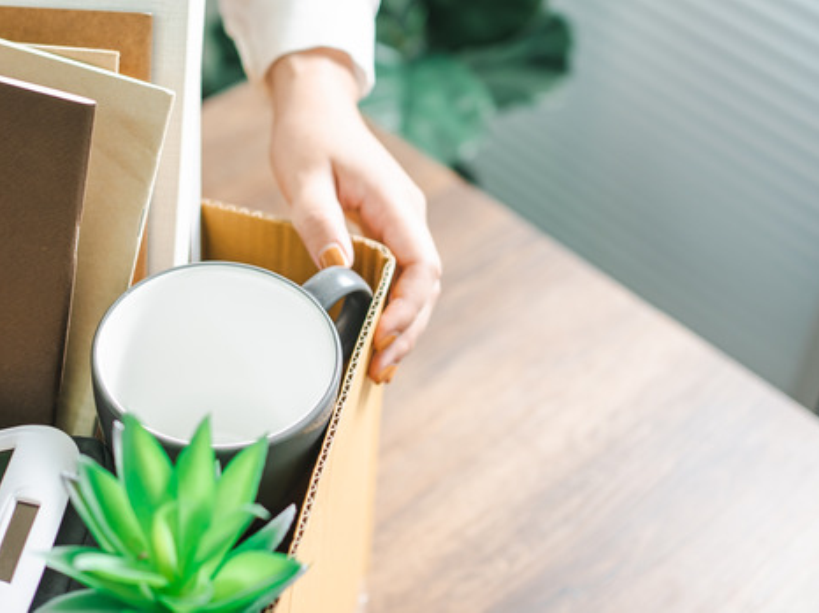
What's the minimum gripper opening that fits around the white coffee mug in cm?
9.8 cm
camera to the white coffee mug distance pls
(in cm)
60.7 cm
